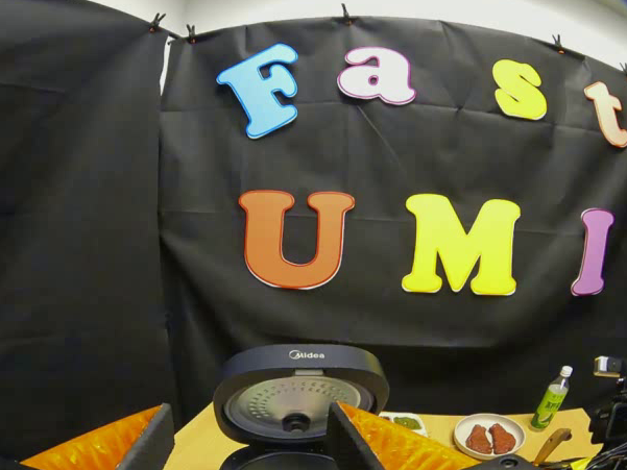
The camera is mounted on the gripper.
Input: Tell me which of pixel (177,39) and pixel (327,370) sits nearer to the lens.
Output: pixel (327,370)
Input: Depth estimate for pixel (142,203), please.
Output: approximately 87.0 cm
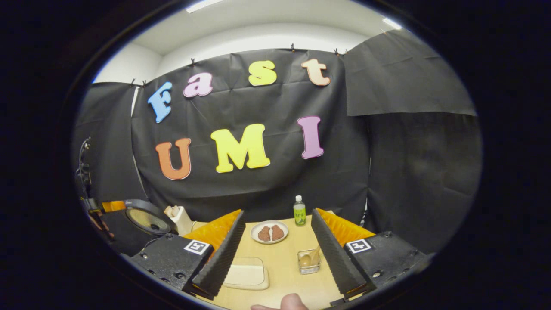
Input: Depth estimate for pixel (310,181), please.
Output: approximately 93.1 cm
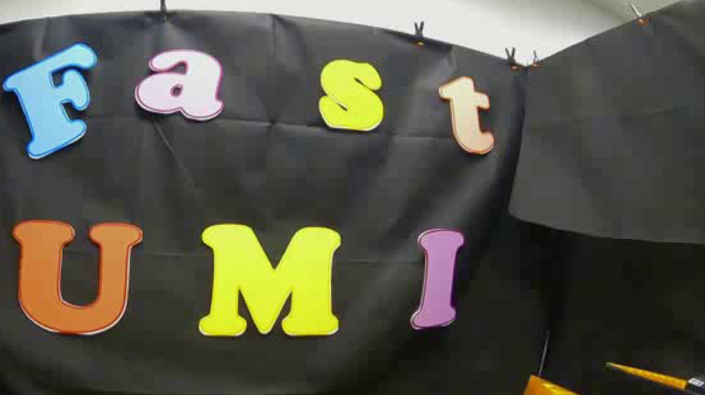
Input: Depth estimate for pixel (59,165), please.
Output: approximately 78.1 cm
